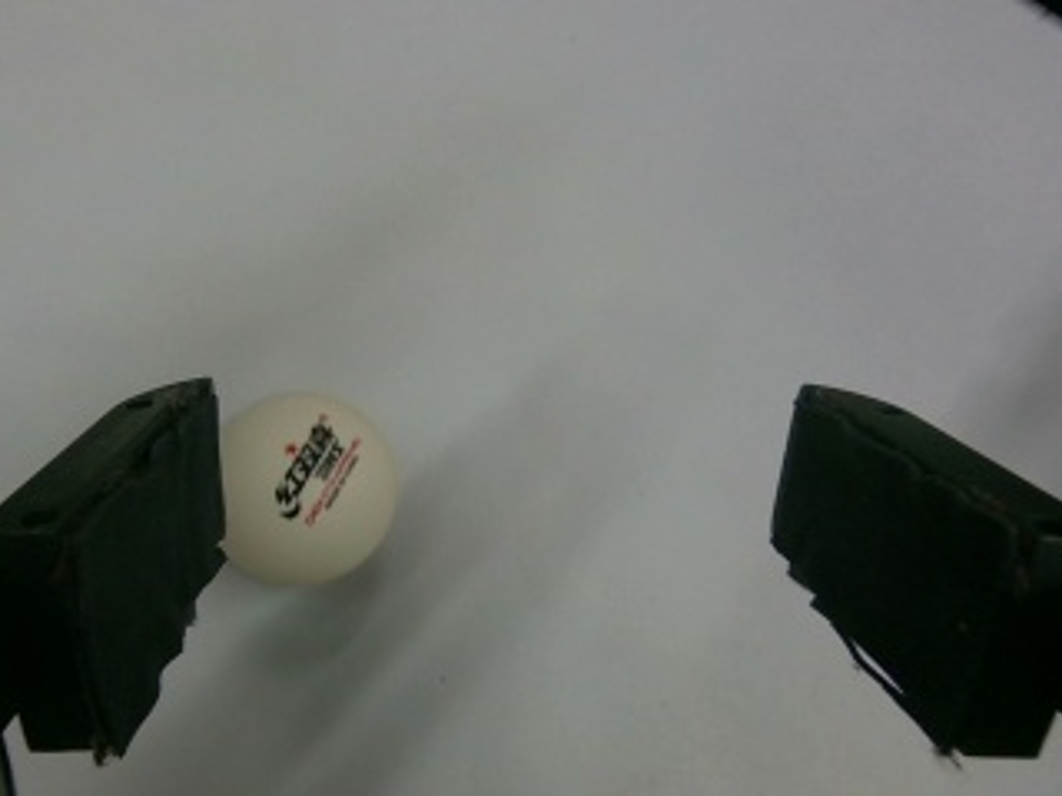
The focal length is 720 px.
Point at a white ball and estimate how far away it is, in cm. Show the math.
Position in the image: (303, 452)
Opposite edges: (308, 396), (308, 582)
Span in the image = 582 - 396 = 186 px
Physical span ~ 3.6 cm
Depth = focal length * physical span / span in the image = 720 * 3.6 / 186 = 13.9 cm
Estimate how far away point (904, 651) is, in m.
0.08
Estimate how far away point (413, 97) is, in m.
0.23
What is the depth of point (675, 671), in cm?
16.9
